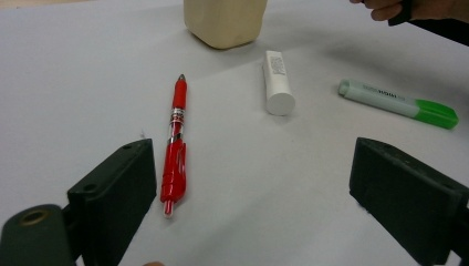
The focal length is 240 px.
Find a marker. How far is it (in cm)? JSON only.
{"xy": [428, 112], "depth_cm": 24.8}
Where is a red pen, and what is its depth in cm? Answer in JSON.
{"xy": [173, 184], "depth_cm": 15.7}
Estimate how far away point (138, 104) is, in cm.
21.6
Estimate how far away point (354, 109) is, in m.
0.256
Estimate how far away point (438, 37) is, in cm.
45.4
